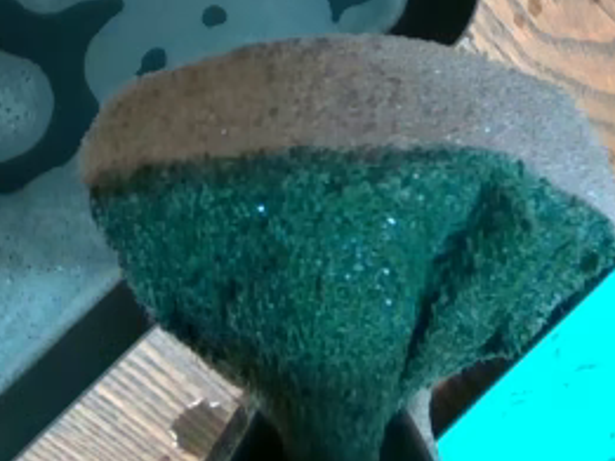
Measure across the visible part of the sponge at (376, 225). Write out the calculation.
Actual span: about 4.4 cm
Opposite edges: (221, 58), (498, 356)
Span in the image = sqrt((498 - 221)^2 + (356 - 58)^2) = 407 px
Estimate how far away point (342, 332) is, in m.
0.07
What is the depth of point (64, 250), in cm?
23.2
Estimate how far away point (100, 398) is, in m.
0.25
